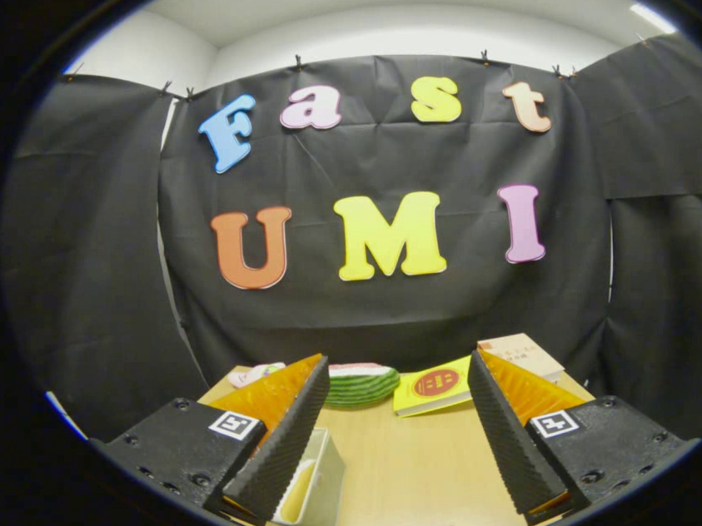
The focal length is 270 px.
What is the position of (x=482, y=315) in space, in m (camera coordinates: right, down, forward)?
(0.472, 0.222, 0.896)

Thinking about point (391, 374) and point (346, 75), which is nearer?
point (391, 374)

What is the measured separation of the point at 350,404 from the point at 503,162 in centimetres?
110.8

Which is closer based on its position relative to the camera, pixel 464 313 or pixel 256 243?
pixel 464 313

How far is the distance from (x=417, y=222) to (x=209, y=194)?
92.3cm

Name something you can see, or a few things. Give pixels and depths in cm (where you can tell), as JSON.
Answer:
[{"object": "green striped plate", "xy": [361, 386], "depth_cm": 64.9}, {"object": "small white tub", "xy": [320, 482]}, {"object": "yellow booklet", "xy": [432, 386], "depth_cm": 63.4}, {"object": "tan book", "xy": [524, 353], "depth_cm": 60.3}]

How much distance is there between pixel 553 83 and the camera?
81.3 cm

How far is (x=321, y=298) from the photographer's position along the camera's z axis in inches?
38.75

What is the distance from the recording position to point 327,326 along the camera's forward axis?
3.179 feet

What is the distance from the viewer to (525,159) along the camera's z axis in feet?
2.84

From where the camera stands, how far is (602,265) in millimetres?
810

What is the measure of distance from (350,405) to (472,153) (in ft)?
3.54

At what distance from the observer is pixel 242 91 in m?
1.05

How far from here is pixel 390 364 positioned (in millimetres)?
935

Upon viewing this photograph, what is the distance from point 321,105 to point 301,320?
1.01 m

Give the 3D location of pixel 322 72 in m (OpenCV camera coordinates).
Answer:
(-0.184, -1.009, 0.976)

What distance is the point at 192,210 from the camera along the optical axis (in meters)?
1.09
